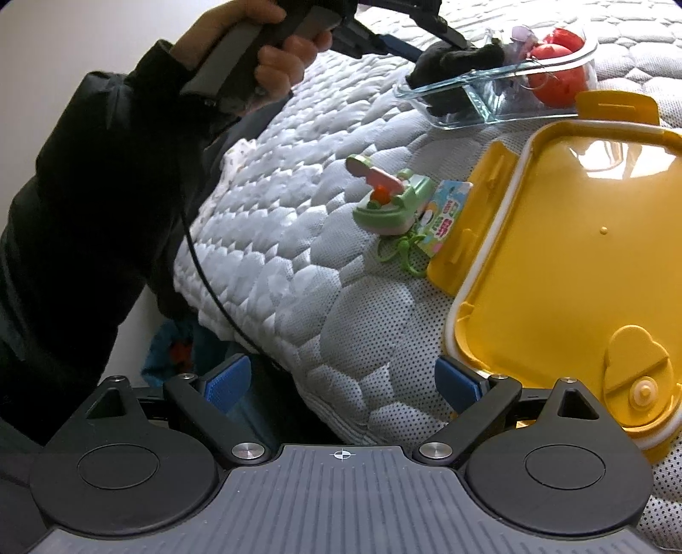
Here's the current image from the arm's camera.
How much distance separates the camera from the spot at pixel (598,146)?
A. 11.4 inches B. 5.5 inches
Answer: B
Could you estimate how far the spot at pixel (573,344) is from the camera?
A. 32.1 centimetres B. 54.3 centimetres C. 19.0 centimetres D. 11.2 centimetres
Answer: D
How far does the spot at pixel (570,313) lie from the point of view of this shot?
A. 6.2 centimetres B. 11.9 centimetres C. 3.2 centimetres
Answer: B
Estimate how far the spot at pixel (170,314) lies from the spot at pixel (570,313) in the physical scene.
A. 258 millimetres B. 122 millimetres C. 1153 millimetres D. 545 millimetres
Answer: C
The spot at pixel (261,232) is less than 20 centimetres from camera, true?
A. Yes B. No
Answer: B
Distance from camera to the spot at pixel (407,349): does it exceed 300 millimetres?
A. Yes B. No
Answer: B
